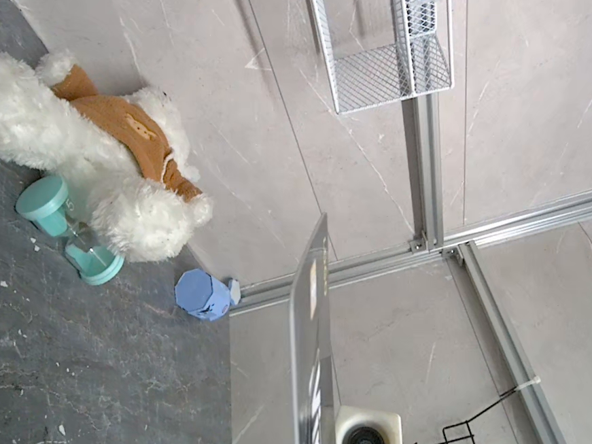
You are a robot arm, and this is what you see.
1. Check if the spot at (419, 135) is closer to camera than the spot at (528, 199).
yes
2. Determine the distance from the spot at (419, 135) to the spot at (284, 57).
about 9.0 inches
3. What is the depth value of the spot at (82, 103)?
about 17.2 inches
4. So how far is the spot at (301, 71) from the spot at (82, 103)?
about 11.0 inches
